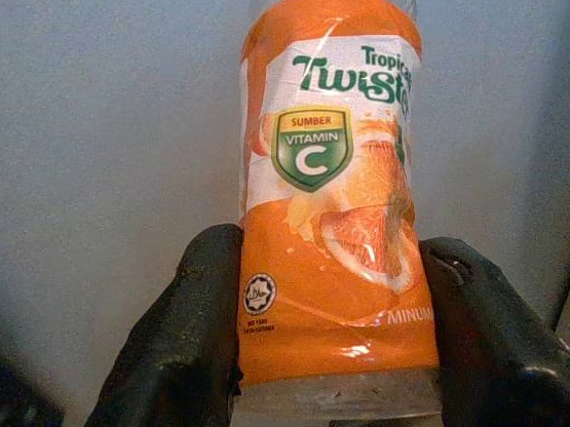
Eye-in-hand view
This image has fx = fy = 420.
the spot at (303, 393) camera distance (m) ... 0.07
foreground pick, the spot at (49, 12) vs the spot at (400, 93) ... spot at (400, 93)
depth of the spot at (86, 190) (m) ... 0.40
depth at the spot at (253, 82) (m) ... 0.10
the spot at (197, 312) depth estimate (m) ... 0.07
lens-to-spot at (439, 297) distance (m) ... 0.08
